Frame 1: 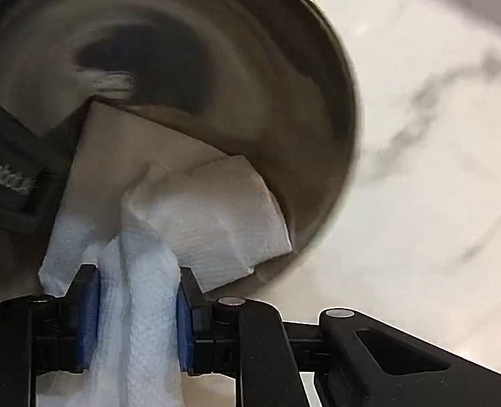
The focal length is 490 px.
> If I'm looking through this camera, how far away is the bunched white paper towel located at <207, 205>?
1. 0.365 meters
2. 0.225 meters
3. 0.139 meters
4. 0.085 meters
3
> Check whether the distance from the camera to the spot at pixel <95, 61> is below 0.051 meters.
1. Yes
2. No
2
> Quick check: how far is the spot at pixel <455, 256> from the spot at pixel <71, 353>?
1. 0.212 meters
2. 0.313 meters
1
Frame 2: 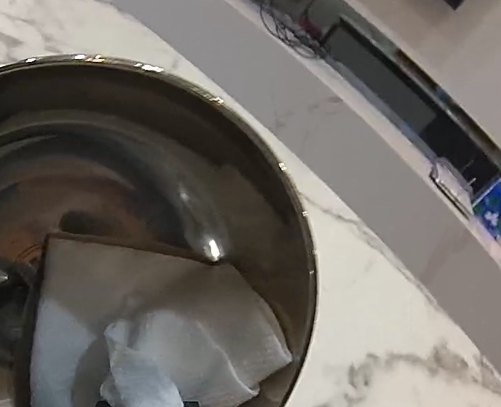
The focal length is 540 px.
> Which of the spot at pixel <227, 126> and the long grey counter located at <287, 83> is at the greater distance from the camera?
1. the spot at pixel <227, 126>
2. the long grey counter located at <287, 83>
2
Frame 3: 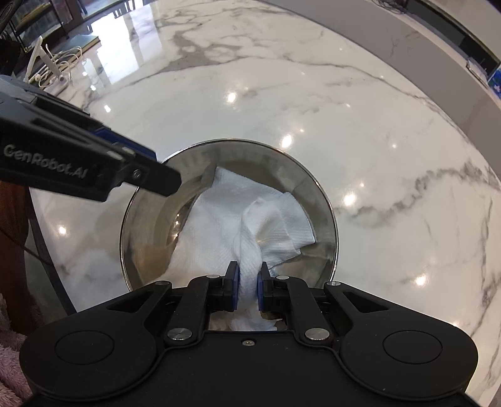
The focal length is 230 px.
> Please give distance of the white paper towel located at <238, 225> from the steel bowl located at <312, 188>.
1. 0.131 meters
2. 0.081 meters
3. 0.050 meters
3
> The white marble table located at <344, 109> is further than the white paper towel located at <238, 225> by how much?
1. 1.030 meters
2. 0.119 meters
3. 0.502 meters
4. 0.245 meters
2
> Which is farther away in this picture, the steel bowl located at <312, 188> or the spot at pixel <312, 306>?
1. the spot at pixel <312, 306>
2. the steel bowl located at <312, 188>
2
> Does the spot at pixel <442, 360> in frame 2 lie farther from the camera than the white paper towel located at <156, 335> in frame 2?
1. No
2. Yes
2
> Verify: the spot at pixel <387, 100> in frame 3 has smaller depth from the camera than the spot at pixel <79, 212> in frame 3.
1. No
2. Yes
1
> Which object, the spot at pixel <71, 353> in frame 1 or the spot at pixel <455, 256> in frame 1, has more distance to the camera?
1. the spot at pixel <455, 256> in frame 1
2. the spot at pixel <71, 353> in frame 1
1
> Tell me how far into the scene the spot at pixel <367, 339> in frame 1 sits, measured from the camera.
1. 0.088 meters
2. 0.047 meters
1
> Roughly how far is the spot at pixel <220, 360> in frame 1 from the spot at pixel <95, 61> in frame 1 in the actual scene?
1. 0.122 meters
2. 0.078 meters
2
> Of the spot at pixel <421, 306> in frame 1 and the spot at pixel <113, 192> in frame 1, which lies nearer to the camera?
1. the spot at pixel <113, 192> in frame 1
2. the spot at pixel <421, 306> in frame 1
1
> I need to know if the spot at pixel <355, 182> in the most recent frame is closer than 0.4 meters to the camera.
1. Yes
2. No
1
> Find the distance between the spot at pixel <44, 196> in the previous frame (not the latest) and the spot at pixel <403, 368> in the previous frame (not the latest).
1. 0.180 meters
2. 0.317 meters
2
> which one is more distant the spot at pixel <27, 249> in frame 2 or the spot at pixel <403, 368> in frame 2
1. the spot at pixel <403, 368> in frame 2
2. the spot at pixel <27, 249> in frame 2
1
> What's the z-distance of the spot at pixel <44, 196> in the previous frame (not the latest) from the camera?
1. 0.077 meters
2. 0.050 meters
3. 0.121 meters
3
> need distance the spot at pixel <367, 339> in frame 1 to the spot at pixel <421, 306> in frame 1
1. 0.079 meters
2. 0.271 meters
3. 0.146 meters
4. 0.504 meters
3
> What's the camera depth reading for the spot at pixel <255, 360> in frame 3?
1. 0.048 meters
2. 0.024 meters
1
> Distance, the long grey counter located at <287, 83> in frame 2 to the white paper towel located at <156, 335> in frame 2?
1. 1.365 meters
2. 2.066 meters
1
